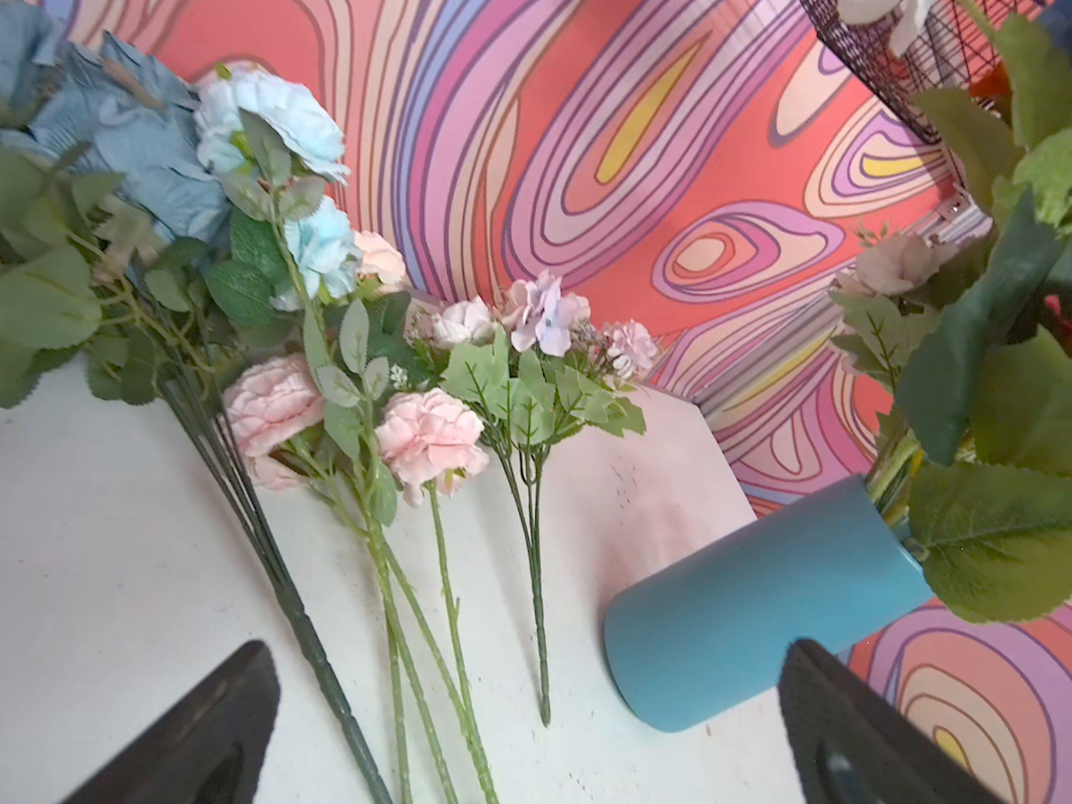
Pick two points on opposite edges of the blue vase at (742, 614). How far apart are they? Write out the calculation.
Real size ≈ 20.7 cm
Edges: (615, 682), (893, 535)
Apparent size = √((893 - 615)² + (682 - 535)²) = 314 px
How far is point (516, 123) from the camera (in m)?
0.460
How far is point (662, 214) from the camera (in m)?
0.583
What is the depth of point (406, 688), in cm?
28.7
